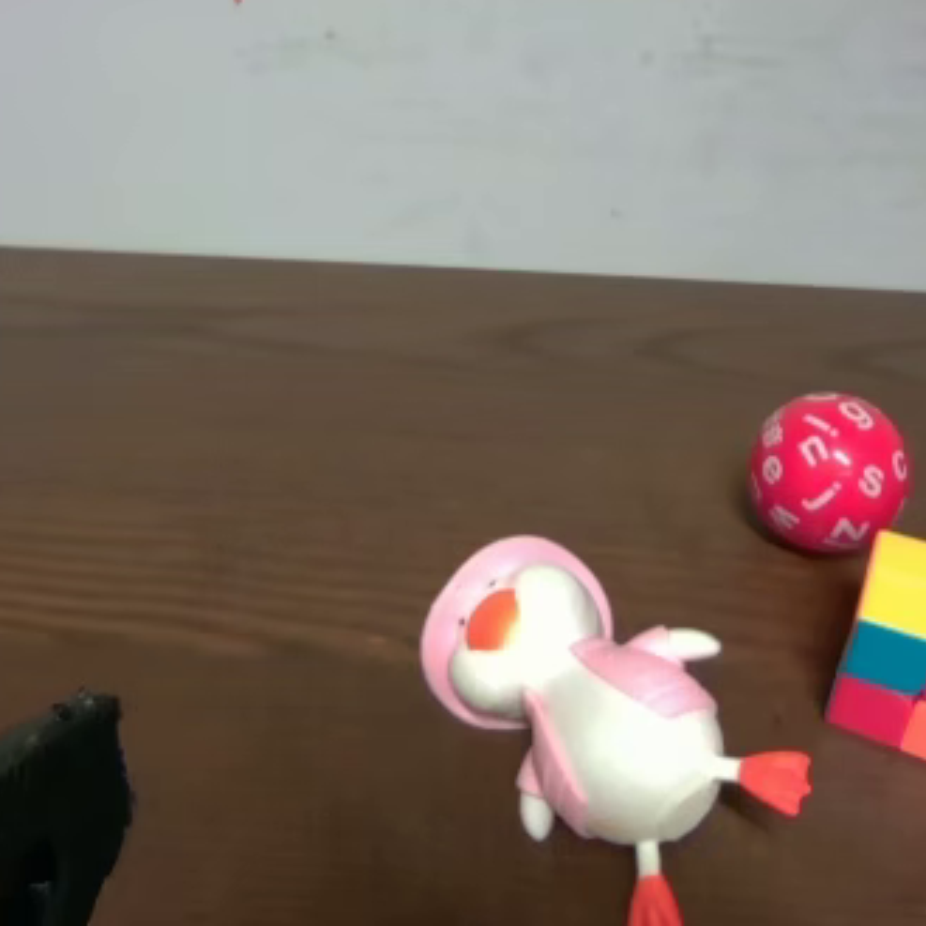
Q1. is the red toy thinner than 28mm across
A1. No.

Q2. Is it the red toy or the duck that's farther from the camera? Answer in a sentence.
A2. I'd go with the red toy.

